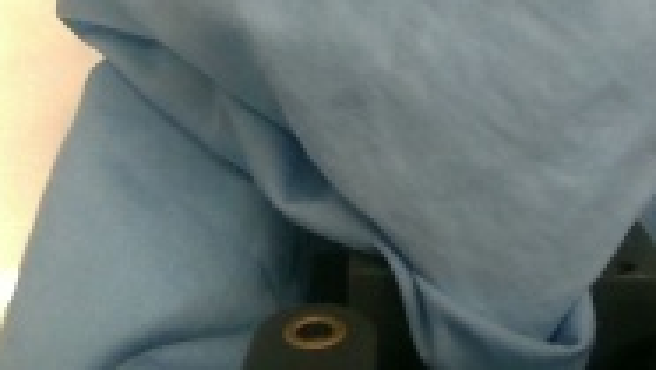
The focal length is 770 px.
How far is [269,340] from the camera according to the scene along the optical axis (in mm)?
74

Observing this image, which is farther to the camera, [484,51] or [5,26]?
[5,26]

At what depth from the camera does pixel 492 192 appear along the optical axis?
2.93 inches

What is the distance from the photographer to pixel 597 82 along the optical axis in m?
0.07

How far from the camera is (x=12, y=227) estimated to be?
15.1 cm

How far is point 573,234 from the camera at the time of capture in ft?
0.25

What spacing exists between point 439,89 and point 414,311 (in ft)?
0.08

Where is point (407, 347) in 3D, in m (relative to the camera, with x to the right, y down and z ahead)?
(0.009, 0.017, 0.081)

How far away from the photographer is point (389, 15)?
0.07 meters

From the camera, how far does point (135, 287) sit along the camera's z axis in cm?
8.9

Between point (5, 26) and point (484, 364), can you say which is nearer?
point (484, 364)

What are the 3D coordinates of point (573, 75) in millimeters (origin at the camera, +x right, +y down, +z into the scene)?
(24, -11, 72)

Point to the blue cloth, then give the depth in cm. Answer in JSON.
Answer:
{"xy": [439, 79], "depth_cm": 7.4}

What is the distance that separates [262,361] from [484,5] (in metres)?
0.04

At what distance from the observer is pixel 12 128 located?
0.15 m
